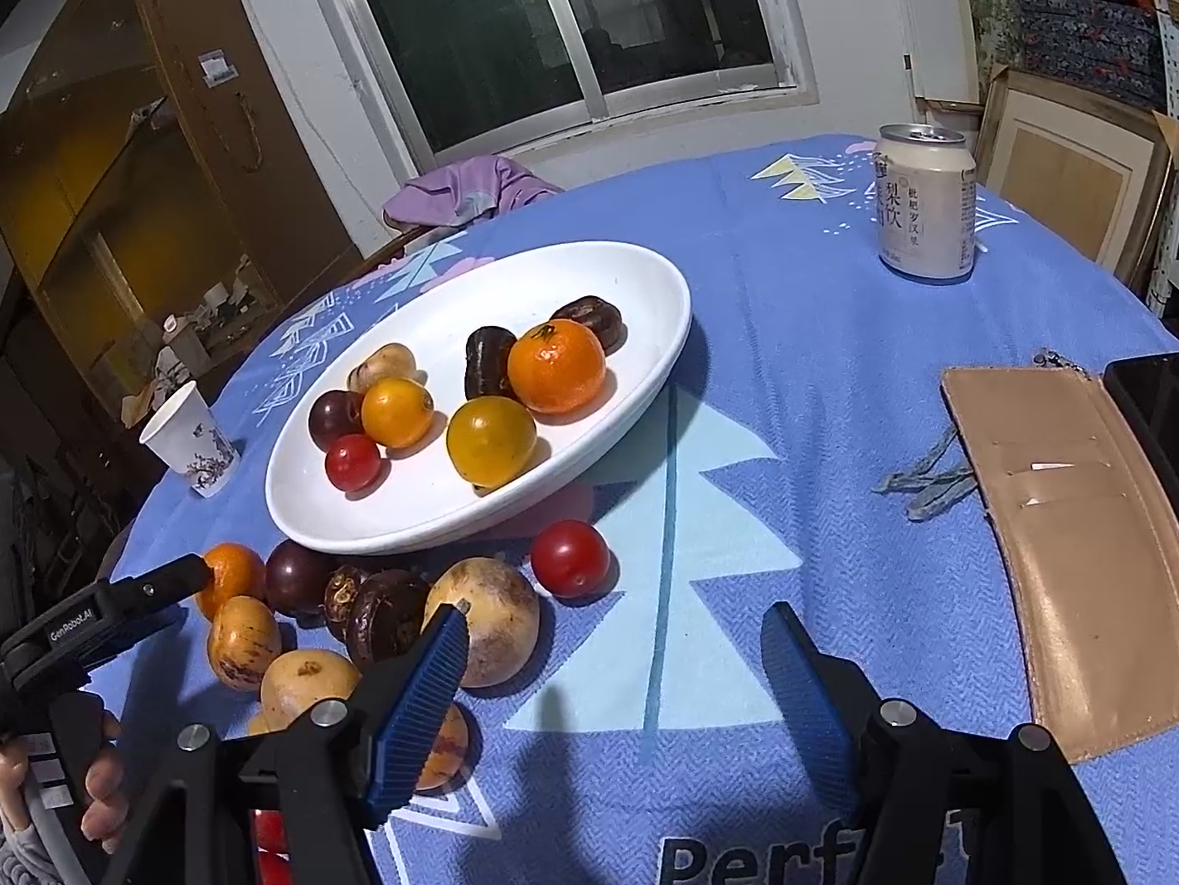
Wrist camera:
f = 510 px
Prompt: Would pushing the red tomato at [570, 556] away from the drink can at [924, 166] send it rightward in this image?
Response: No

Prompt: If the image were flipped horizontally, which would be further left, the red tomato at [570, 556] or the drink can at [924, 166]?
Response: The drink can

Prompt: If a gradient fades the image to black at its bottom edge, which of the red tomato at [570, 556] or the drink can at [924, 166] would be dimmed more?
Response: The red tomato

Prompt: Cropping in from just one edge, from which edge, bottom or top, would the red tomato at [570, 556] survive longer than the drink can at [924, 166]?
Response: Top

